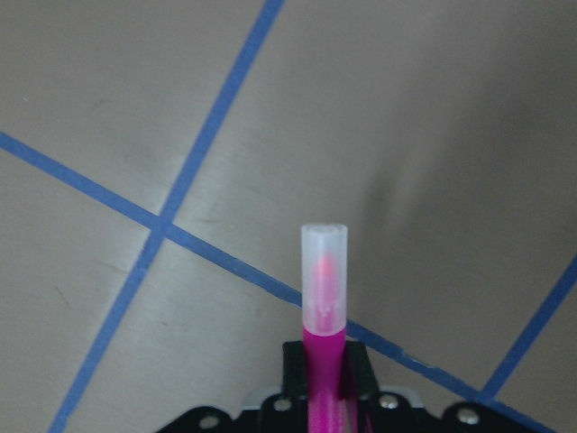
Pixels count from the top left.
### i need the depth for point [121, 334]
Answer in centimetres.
28.3 centimeters

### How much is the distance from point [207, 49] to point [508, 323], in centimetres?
25.2 centimeters

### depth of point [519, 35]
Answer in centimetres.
23.8 centimeters

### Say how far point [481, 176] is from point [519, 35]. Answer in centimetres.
8.2 centimeters

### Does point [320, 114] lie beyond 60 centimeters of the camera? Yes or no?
no

